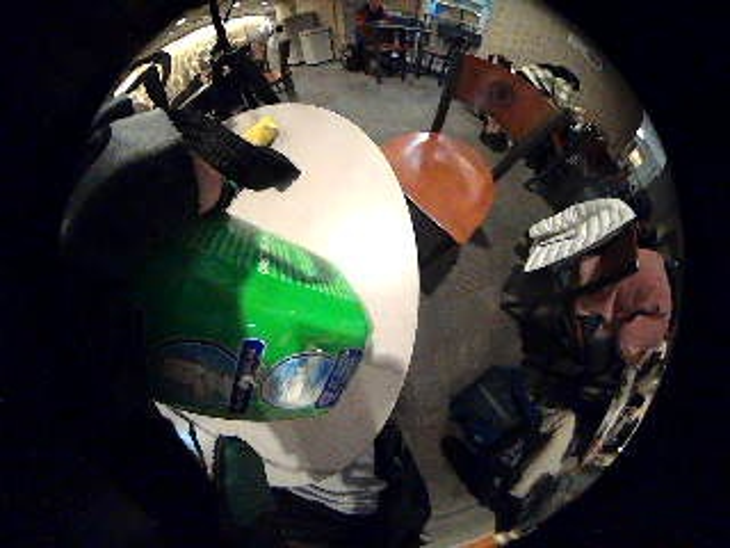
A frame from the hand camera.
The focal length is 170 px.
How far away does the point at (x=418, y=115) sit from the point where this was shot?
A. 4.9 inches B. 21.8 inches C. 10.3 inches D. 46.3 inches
D
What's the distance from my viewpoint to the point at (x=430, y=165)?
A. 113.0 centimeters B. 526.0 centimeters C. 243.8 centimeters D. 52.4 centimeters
D
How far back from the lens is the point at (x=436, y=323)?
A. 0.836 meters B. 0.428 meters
A
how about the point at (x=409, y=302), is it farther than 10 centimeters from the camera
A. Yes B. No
A
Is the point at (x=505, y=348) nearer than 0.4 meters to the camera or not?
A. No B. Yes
A
